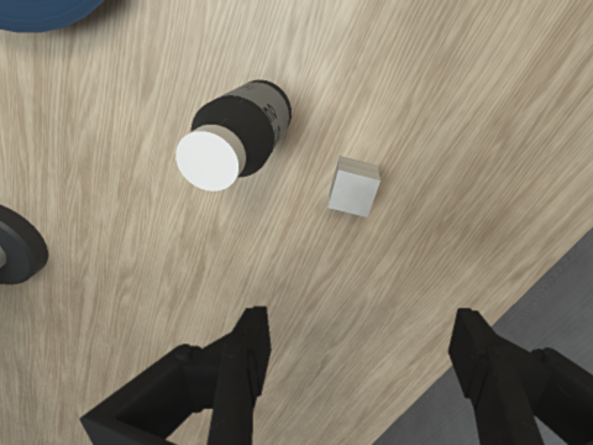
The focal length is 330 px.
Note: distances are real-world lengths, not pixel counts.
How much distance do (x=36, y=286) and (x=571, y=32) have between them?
553mm

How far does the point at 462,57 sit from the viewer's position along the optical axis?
0.227 meters

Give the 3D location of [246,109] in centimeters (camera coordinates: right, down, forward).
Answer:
(-2.6, -6.2, 18.4)

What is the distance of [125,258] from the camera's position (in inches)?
14.48

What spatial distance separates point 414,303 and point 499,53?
0.806ft

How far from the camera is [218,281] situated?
1.205 ft

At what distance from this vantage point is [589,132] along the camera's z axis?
9.33 inches

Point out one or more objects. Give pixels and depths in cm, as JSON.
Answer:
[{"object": "bottle", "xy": [234, 135], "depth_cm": 16.9}, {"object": "cube", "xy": [353, 187], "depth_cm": 25.4}]

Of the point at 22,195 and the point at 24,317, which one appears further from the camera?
the point at 24,317

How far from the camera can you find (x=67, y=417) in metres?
0.543

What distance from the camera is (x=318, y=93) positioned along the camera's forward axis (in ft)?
0.839

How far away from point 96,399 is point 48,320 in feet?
0.516

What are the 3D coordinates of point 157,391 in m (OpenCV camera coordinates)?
(-0.038, 0.047, 0.097)

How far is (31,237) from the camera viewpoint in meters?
0.356

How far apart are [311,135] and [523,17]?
170 mm

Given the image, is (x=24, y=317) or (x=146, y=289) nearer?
(x=146, y=289)

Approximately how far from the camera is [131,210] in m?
0.336
